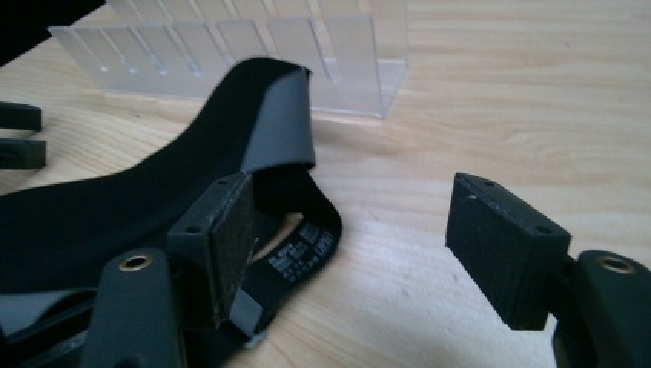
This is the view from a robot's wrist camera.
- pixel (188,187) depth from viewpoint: 21.1 centimetres
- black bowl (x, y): Not found
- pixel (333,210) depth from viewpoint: 15.8 centimetres
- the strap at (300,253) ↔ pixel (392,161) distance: 7.5 centimetres
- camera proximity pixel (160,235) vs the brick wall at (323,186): Not in the image
